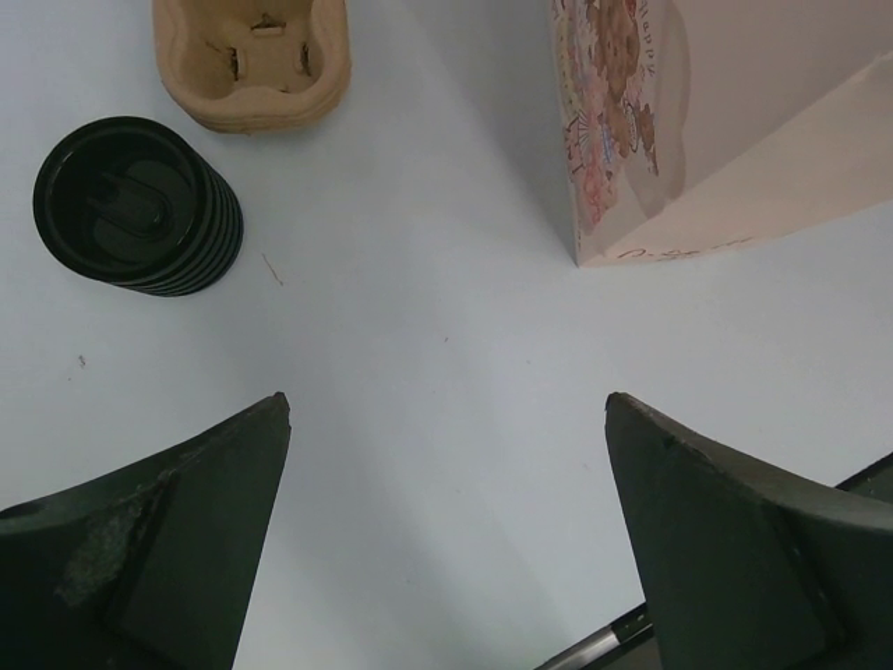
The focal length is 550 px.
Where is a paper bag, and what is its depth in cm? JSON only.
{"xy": [726, 126], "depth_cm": 15.4}
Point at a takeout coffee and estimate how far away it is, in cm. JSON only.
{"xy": [137, 207], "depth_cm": 30.3}
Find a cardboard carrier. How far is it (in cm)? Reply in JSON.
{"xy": [251, 63], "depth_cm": 34.4}
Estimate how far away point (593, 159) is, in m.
0.296
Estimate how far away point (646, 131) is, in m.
0.207
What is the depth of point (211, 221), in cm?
30.4
